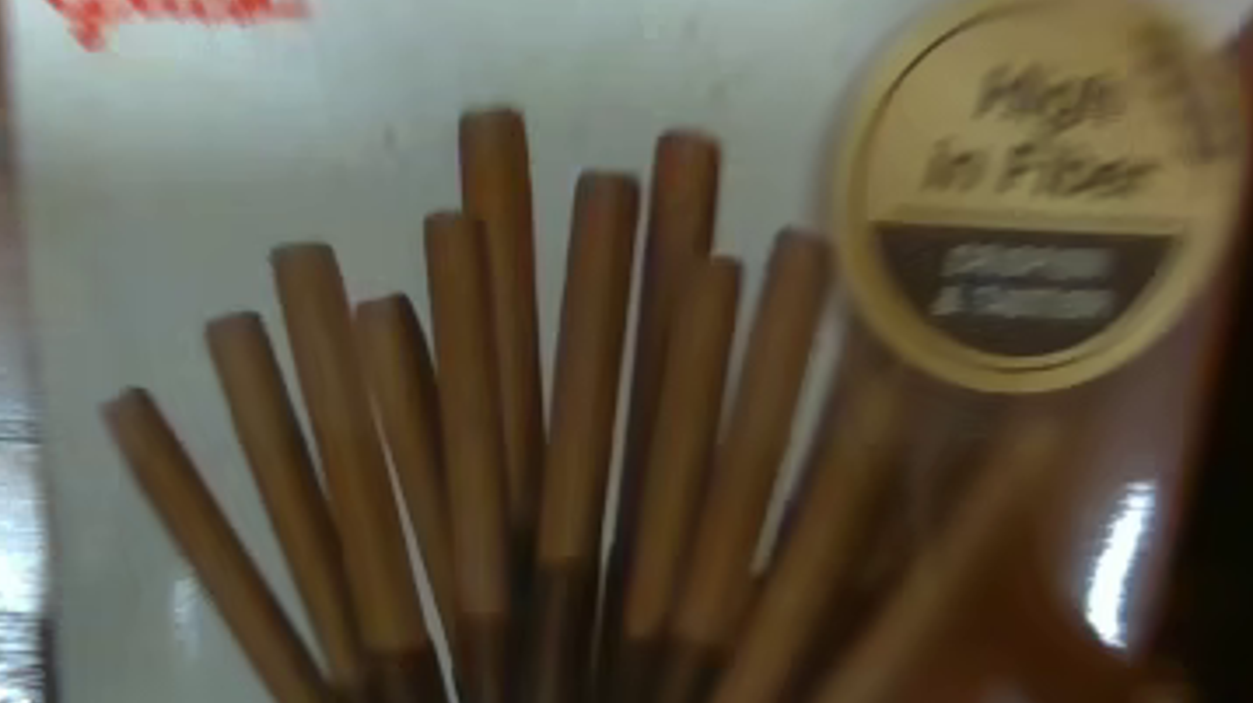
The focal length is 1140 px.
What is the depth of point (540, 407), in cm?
7.2
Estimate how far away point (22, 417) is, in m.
0.095
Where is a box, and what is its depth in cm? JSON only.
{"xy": [631, 246], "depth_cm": 7.0}
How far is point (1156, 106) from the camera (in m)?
0.069
